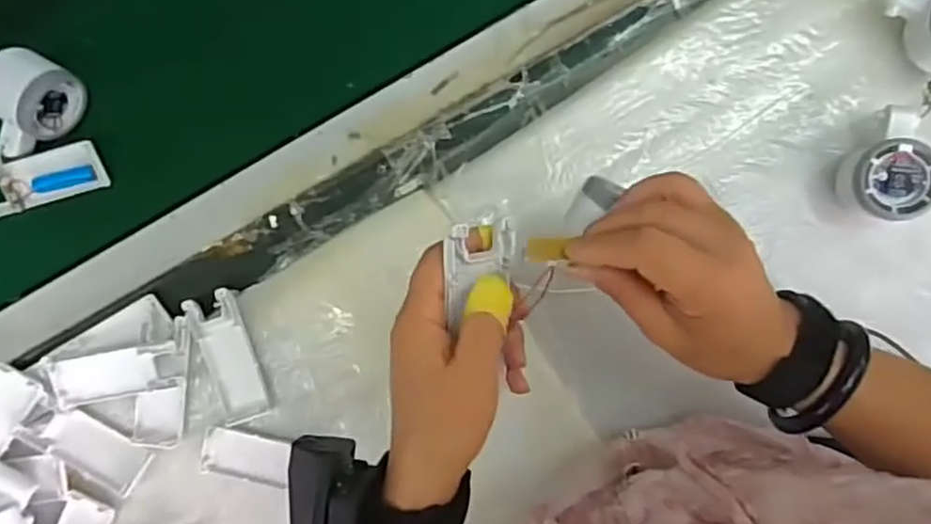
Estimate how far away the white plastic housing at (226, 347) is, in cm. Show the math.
Endpoints: (217, 290), (261, 414)
Physical size ~ 10.6 cm
Apparent size = sqrt((261 - 217)**2 + (414 - 290)**2) = 132 px
Focal length ~ 690 px
Depth = focal length * physical size / apparent size = 690 * 10.6 / 132 = 55.4 cm
